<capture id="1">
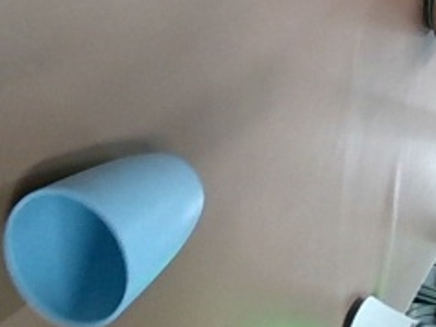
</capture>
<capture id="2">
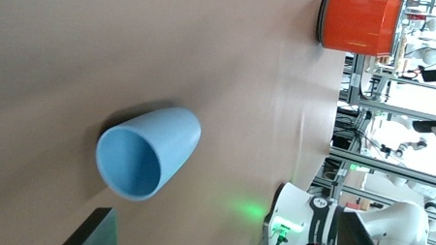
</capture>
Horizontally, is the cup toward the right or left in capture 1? left
